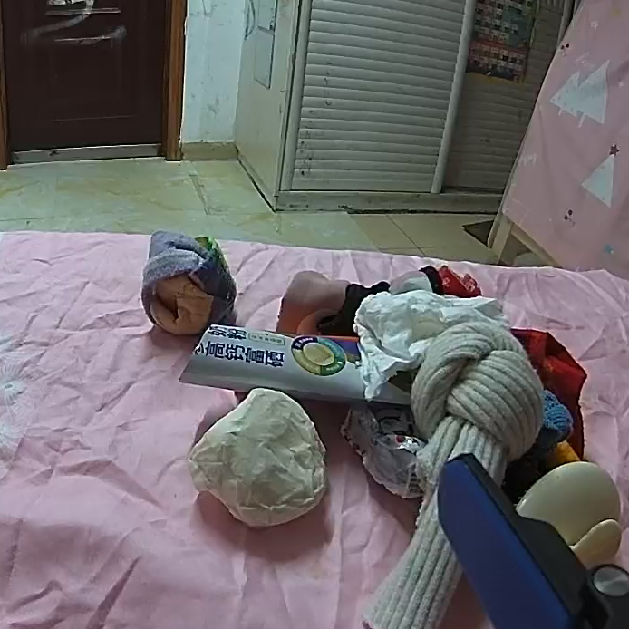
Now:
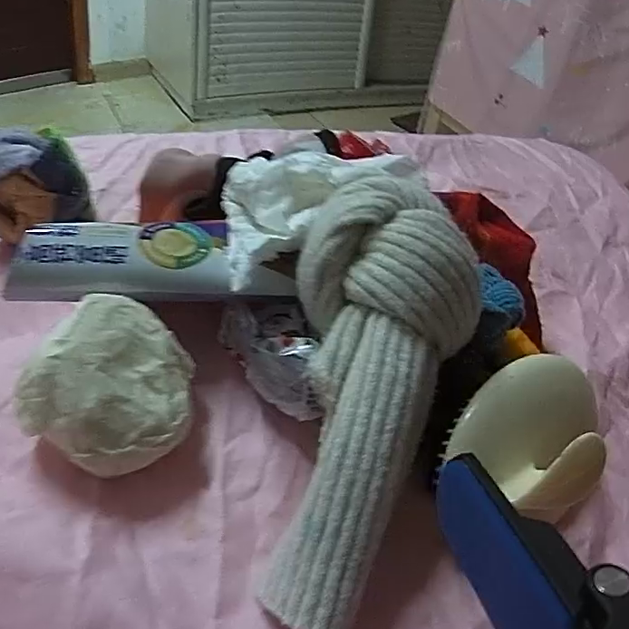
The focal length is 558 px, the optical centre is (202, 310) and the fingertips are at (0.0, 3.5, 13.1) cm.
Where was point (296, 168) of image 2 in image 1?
[416, 306]
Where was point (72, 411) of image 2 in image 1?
[244, 474]
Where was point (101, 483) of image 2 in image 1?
[249, 532]
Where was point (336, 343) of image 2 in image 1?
[439, 443]
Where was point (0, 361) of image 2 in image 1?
[163, 429]
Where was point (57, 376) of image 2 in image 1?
[235, 448]
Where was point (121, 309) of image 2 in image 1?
[282, 403]
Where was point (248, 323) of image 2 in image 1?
[370, 422]
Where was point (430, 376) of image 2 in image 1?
[500, 472]
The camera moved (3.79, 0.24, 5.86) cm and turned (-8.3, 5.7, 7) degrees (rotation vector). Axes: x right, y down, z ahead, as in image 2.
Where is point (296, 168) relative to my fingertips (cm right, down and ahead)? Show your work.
In image 1: (416, 306)
Lens distortion: too large to triangulate
Depth by eye ≈ 20.5 cm
Right of the camera ≈ 3.6 cm
Down from the camera ≈ -5.4 cm
Offset = (right, down, depth) - fingertips = (3.6, -5.4, 20.5) - (0.0, 3.5, 13.1) = (3.6, -8.9, 7.4) cm
Between the fingers? no
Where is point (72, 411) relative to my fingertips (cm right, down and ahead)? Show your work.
In image 1: (244, 474)
Lens distortion: small
Corrected for the turn = (244, 474) rotated by (8.3, -5.7, -7) degrees = (202, 386)
Parallax in x = 202 - 72 = 130 px
Pixels from centre = 202 - 202 = 0 px
Depth = (focal length * move right - pixels from centre * move ahead) / parallax = (558 * 3.79 - 0 * 5.86) / 130 = (2114.82 - 0) / 130 = 2114.82 / 130 = 16.3 cm
Right of the camera = (x - centre x) * depth / focal length = (72 - 202) * 16.3 / 558 = -3.8 cm
Down from the camera = (y - centre y) * depth / focal length = (411 - 310) * 16.3 / 558 = 3.0 cm
Offset = (right, down, depth) - fingertips = (-3.8, 3.0, 16.3) - (0.0, 3.5, 13.1) = (-3.8, -0.5, 3.2) cm
Between the fingers? no
